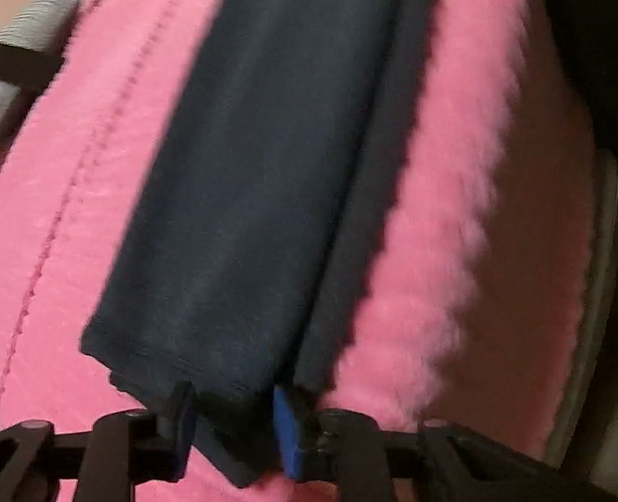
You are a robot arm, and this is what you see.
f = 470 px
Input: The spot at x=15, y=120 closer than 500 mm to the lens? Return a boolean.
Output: false
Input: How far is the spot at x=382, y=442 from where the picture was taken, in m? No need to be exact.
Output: around 0.09 m
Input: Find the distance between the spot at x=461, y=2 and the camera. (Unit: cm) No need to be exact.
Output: around 20 cm
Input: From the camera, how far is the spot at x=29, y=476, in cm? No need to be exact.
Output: around 7 cm
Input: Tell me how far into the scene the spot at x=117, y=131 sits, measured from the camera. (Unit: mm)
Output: around 381 mm
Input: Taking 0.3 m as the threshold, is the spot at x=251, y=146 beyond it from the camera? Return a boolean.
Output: false
